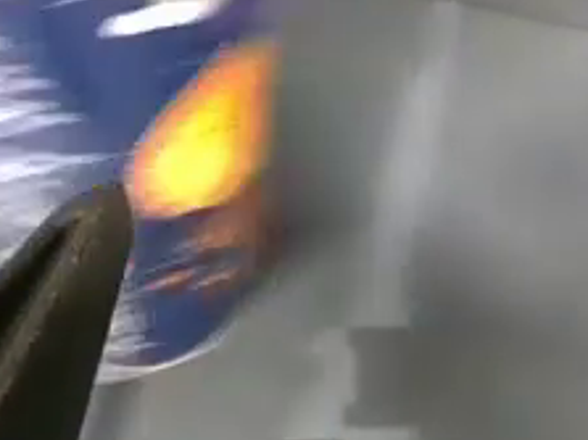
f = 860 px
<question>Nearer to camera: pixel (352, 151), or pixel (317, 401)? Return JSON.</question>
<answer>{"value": "pixel (317, 401)"}</answer>
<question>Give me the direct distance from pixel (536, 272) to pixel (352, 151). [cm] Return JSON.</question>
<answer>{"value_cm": 6}</answer>
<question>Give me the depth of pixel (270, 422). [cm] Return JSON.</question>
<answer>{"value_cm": 21}</answer>
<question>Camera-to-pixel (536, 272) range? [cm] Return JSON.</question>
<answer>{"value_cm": 23}</answer>
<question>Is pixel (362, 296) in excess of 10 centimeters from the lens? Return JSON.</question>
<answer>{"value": true}</answer>
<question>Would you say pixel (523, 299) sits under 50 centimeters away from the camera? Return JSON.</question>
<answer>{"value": true}</answer>
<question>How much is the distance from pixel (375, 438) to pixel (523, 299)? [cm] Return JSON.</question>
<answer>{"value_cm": 5}</answer>
